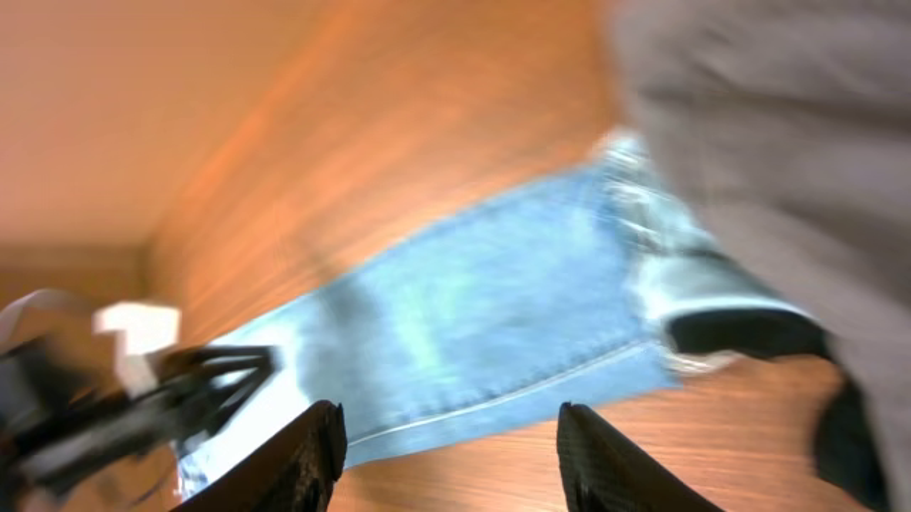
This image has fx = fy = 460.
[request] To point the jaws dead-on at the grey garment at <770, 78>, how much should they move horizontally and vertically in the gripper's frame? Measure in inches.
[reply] right: 4.7, up: 2.4
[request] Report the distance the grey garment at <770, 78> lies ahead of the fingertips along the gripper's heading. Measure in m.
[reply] 0.113
